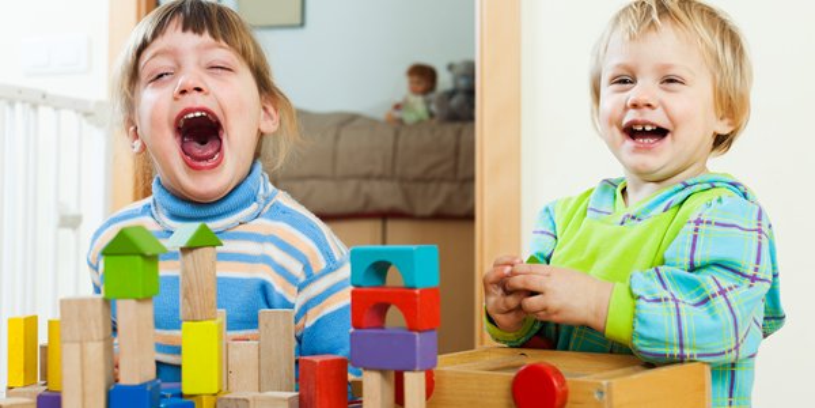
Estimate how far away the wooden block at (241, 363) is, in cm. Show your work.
Endpoints: (243, 340), (243, 392)
Real size ≈ 4.7 cm
Apparent size = 392 - 340 = 52 px
Focal length ≈ 1000 px
Depth = focal length * real size / apparent size = 1000 * 4.7 / 52 = 90.4 cm
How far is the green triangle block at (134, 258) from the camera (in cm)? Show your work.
Endpoints: (134, 225), (134, 300)
Real size ≈ 5.7 cm
Apparent size = 300 - 225 = 75 px
Depth = focal length * real size / apparent size = 1000 * 5.7 / 75 = 76.0 cm
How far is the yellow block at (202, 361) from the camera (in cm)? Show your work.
Endpoints: (202, 320), (202, 395)
Real size ≈ 6.3 cm
Apparent size = 395 - 320 = 75 px
Depth = focal length * real size / apparent size = 1000 * 6.3 / 75 = 84.0 cm
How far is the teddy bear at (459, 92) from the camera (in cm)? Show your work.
Endpoints: (454, 62), (454, 122)
Real size ≈ 21.2 cm
Apparent size = 122 - 62 = 60 px
Depth = focal length * real size / apparent size = 1000 * 21.2 / 60 = 353.3 cm
